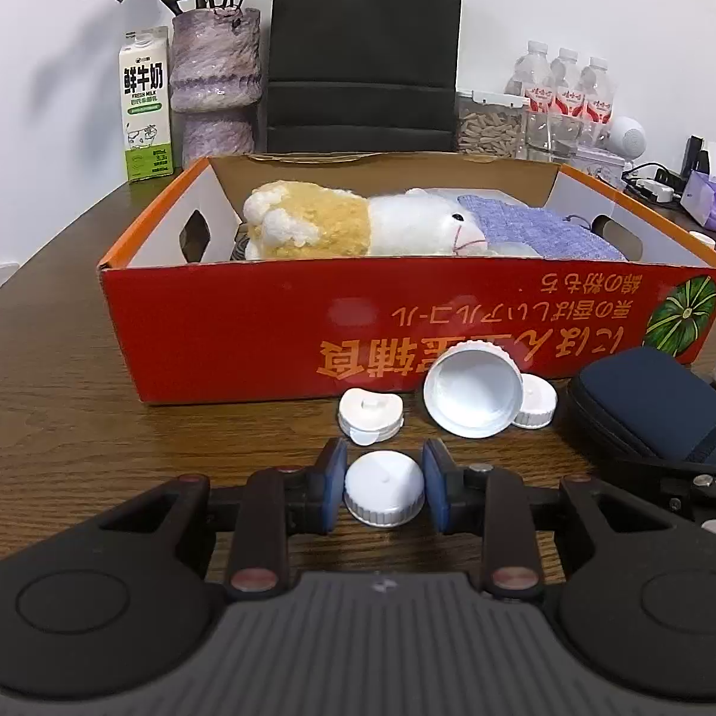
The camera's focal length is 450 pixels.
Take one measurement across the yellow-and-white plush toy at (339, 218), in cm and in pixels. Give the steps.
True size ~ 12.6 cm
Opposite edges: (246, 220), (472, 216)
Apparent size = sqrt((472 - 246)**2 + (220 - 216)**2) = 226 px
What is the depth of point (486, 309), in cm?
18.5
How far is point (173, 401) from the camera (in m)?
0.189
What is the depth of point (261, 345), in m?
0.177
